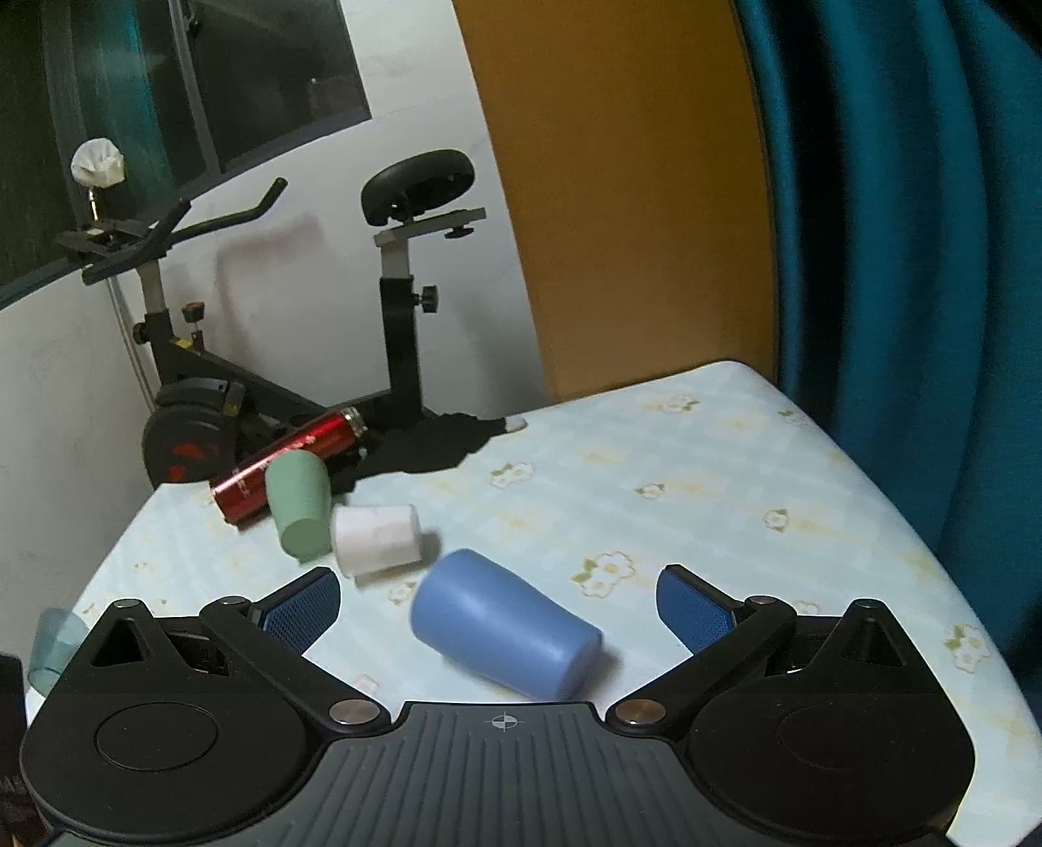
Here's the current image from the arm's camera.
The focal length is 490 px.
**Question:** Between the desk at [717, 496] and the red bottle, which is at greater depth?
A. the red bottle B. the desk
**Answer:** A

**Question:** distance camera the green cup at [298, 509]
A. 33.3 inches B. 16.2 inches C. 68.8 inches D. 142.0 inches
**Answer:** B

